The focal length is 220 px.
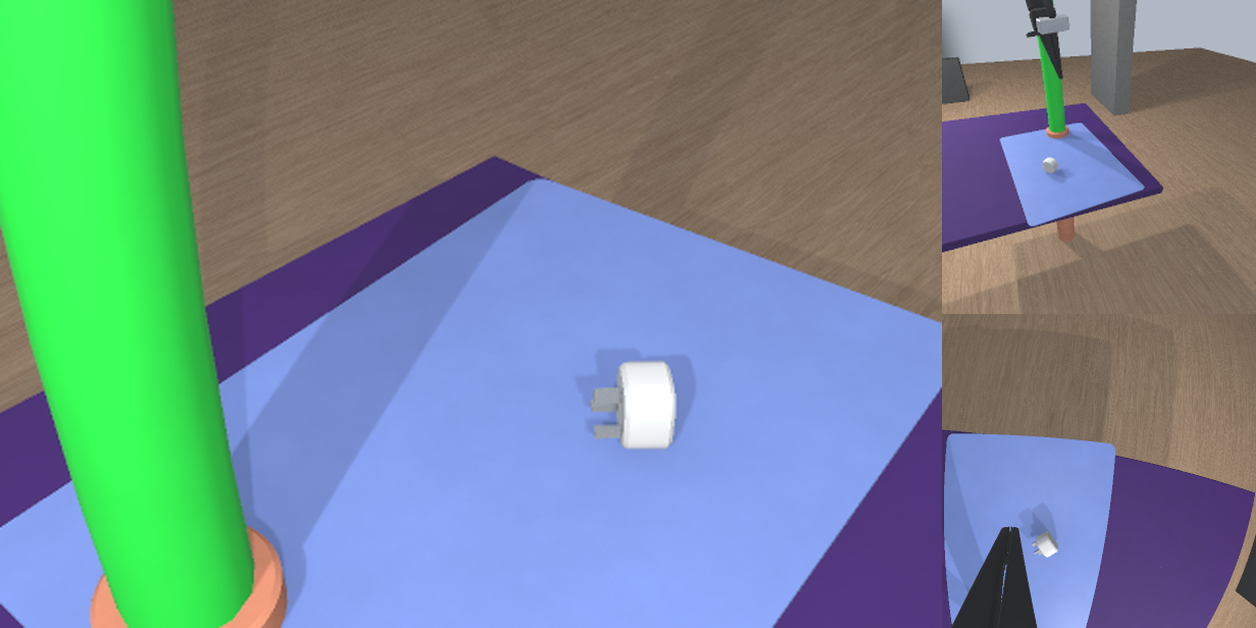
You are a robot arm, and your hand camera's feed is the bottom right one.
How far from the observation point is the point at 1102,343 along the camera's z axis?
1.059 m

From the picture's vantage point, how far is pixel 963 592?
378 mm

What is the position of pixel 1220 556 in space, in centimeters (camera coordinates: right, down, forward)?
(34.8, 21.4, 51.1)

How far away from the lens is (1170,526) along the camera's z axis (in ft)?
1.549

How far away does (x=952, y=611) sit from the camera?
37.1 cm

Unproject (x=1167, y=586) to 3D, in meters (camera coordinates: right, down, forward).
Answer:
(0.188, 0.273, 0.480)

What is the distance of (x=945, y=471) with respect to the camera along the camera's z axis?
0.368 metres

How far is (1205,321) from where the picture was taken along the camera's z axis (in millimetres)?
1210

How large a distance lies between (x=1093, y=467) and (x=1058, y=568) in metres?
0.220

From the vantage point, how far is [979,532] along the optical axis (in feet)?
1.265

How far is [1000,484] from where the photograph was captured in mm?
394

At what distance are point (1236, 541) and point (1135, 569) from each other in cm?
31.7

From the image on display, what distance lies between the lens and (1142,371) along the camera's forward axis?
3.619 ft

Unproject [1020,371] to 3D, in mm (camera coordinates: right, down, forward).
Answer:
(-364, -510, 975)
